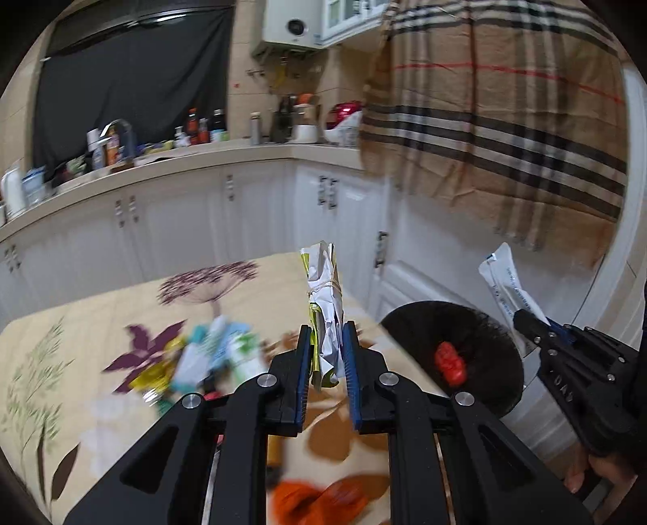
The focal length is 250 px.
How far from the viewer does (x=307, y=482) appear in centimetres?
13.4

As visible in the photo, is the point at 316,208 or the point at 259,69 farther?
the point at 259,69

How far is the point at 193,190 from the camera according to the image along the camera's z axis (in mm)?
893

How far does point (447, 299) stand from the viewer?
0.57 meters

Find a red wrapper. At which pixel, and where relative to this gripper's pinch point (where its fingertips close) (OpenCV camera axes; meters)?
[451, 362], offset (0.243, 0.143, 0.288)

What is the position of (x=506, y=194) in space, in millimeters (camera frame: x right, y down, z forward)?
(314, -134, 335)

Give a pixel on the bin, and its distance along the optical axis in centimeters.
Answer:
(485, 335), 39.8 centimeters

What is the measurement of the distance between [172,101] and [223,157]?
79.0 centimetres

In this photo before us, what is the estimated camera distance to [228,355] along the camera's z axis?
22.0 cm

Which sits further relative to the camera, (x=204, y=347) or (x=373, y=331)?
(x=373, y=331)

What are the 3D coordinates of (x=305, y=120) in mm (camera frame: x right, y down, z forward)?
(-118, -806, 1153)

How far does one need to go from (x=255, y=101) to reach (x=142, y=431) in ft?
5.53

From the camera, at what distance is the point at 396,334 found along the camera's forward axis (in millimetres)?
417

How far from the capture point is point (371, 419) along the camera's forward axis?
62mm

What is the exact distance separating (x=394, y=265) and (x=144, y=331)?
0.64 m

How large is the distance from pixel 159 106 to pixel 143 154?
324 mm

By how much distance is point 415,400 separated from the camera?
2.54 inches

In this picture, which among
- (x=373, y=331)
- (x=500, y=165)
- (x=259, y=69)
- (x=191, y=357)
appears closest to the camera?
(x=191, y=357)

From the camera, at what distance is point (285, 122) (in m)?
1.24
